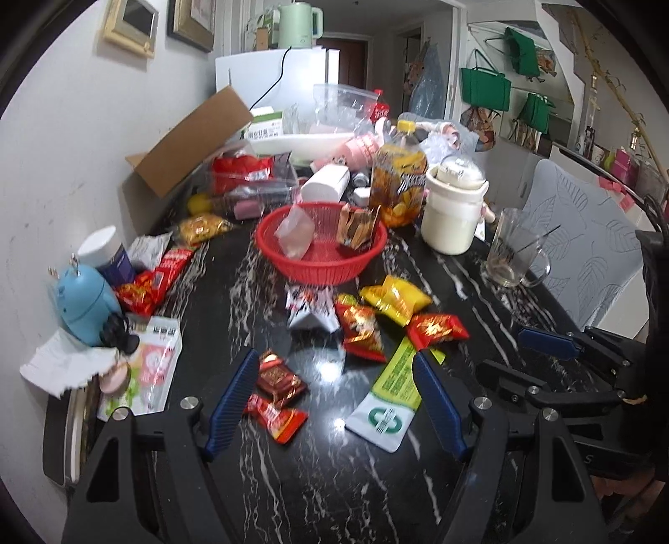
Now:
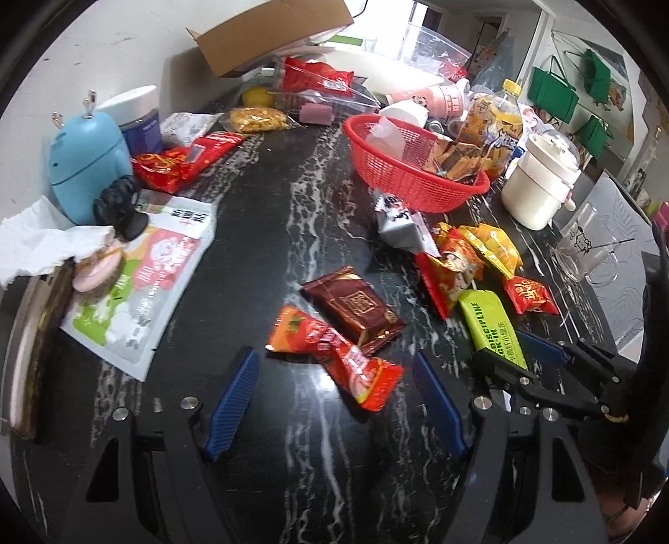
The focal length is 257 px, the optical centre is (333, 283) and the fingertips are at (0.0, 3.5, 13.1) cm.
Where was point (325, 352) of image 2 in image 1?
[253, 411]
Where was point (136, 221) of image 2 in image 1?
[131, 341]
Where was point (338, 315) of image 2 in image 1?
[260, 386]
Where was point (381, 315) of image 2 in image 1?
[288, 382]
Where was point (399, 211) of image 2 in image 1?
[302, 302]
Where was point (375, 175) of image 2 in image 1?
[286, 270]
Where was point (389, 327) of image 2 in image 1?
[294, 389]
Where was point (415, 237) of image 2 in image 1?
[316, 320]
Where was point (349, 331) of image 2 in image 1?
[268, 395]
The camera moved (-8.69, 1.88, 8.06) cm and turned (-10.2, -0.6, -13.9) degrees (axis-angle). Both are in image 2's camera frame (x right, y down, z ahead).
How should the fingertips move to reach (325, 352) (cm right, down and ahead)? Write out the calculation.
Same point in image 1: (253, 411)
Lens distortion: too large to triangulate
Estimated depth ≈ 14.0 cm
Right of the camera = (x - centre x) × depth / focal length = (325 - 333) × 14.0 / 257 = -0.4 cm
Down from the camera = (y - centre y) × depth / focal length = (352 - 283) × 14.0 / 257 = 3.8 cm
From the fingertips = (right, down, depth) - fingertips = (-0.4, 3.8, 14.0) - (0.0, 3.5, 13.1) = (-0.4, 0.3, 0.9) cm
If I closed now, would that point be between the fingertips? maybe
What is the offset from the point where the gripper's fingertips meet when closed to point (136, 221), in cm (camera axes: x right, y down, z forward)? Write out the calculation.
Same point in image 1: (131, 341)
Lens distortion: too large to triangulate
Estimated depth ≈ 16.9 cm
Right of the camera ≈ -16.9 cm
Down from the camera ≈ -5.3 cm
From the fingertips = (right, down, depth) - fingertips = (-16.9, -5.3, 16.9) - (0.0, 3.5, 13.1) = (-16.9, -8.8, 3.8) cm
If I closed now, would that point be between the fingertips? no
